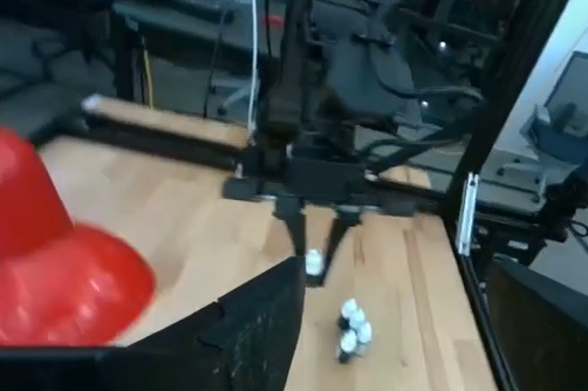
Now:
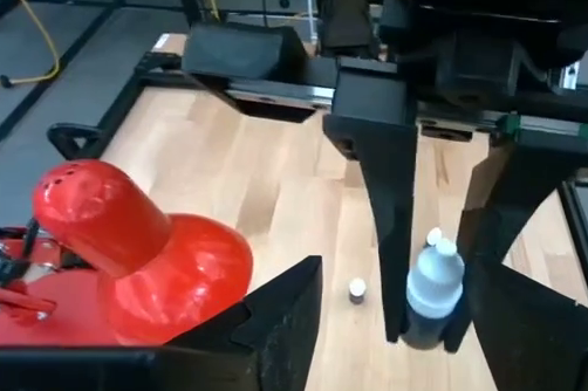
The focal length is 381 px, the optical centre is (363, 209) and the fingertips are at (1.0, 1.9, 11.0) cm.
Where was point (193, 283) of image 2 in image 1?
[80, 300]
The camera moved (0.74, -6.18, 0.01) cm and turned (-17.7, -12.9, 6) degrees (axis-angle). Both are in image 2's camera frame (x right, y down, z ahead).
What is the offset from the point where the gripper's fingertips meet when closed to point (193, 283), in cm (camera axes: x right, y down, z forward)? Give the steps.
Same point in image 1: (80, 300)
Lens distortion: small
Without the rotation = (80, 300) rotated by (17.7, 12.9, -6) degrees = (206, 197)
Parallax in y = 197 - 283 = -86 px
Pixels from centre = 197 - 209 = -12 px
Depth = (focal length × move down - pixels from centre × move ahead) / parallax = (381 × (-6.18) - (-12) × 0.01) / (-86) = (-2354.58 - (-0.12)) / (-86) = -2354.46 / (-86) = 27.4 cm
Right of the camera = (x - centre x) × depth / focal length = (193 - 363) × 27.4 / 381 = -12.2 cm
Down from the camera = (y - centre y) × depth / focal length = (283 - 209) × 27.4 / 381 = 5.3 cm
From the fingertips = (right, down, depth) - fingertips = (-12.2, 5.3, 27.4) - (1.0, 1.9, 11.0) = (-13.2, 3.4, 16.4) cm
Is that point where the fingertips would close? no
